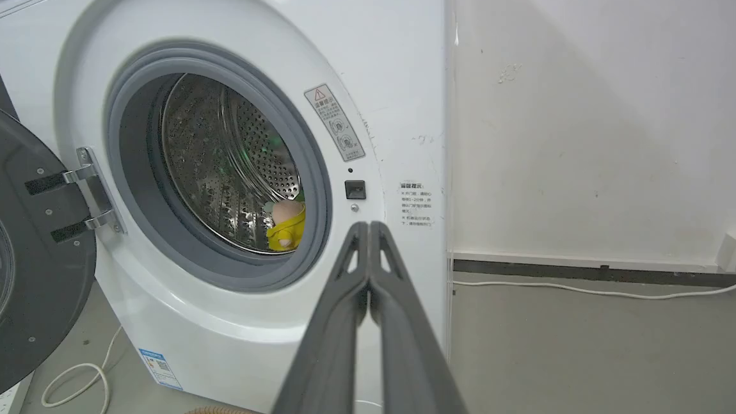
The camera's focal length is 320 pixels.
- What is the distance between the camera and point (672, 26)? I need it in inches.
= 23.2
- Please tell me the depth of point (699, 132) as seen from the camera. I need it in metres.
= 0.648
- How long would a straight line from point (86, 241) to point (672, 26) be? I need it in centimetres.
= 110.0
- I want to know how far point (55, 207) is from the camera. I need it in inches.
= 16.3
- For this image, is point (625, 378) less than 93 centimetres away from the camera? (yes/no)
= Yes.
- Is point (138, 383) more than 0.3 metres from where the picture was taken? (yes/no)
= Yes.
